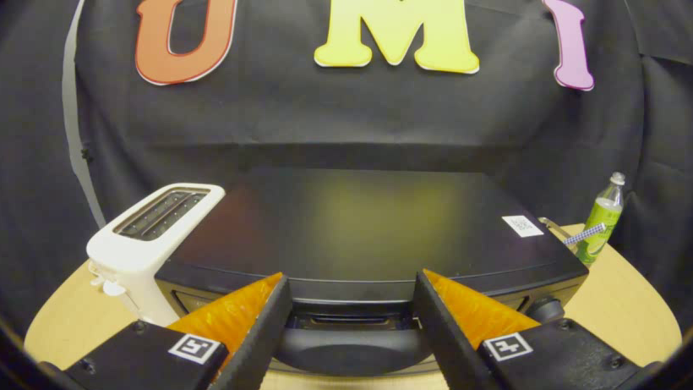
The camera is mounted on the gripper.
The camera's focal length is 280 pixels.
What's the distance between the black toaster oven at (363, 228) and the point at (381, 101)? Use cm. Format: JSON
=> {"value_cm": 36.8}
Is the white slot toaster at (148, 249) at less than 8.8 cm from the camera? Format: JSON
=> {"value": false}
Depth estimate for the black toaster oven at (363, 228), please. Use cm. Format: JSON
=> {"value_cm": 21.1}
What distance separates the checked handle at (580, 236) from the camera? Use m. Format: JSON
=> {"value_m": 0.290}
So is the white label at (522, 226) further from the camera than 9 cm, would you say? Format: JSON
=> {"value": true}
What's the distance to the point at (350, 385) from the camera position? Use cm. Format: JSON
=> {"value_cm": 22.3}
